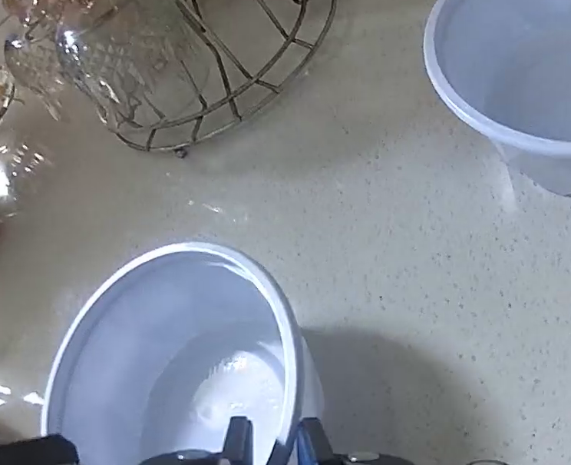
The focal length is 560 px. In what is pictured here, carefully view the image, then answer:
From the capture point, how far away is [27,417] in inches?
10.87

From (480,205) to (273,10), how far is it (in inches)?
7.37

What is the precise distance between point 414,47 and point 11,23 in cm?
43.0

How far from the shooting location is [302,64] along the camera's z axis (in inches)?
11.57

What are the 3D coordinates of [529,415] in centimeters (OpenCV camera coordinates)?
(8.1, 5.8, 16.7)

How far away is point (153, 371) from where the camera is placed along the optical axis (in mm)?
201

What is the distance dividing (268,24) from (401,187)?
14.9 centimetres

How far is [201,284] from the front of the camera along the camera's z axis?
18.8 centimetres

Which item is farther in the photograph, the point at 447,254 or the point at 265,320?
the point at 447,254

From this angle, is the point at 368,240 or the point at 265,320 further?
the point at 368,240

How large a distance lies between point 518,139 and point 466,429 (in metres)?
0.10

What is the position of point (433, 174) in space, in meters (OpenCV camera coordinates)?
(0.061, -0.025, 0.229)

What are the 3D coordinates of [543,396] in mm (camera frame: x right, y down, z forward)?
(86, 52, 167)

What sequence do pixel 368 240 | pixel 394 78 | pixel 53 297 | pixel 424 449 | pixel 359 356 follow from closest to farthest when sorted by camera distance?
pixel 424 449 → pixel 359 356 → pixel 368 240 → pixel 394 78 → pixel 53 297

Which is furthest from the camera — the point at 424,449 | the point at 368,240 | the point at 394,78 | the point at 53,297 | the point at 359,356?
the point at 53,297

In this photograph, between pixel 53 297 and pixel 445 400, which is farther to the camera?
pixel 53 297

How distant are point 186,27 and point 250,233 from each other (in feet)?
0.36

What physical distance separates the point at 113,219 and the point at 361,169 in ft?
0.49

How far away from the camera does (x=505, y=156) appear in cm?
19.8

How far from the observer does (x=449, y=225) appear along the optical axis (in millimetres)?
214

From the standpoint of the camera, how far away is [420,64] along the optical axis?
261mm

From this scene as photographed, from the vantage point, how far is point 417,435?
182 mm

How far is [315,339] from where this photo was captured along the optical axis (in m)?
0.22
